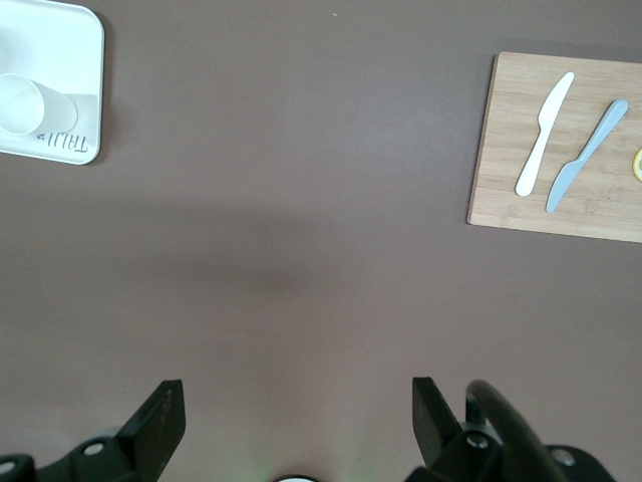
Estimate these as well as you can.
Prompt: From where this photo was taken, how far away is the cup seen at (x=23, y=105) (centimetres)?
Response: 53.8 centimetres

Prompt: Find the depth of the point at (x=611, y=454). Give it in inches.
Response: 25.4 inches

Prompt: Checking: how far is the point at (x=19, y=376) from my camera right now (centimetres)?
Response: 67.1 centimetres

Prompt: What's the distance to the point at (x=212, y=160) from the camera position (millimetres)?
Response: 583 millimetres

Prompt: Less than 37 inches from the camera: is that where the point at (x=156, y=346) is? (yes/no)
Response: Yes

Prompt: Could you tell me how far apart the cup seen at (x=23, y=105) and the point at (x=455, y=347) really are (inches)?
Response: 28.9 inches

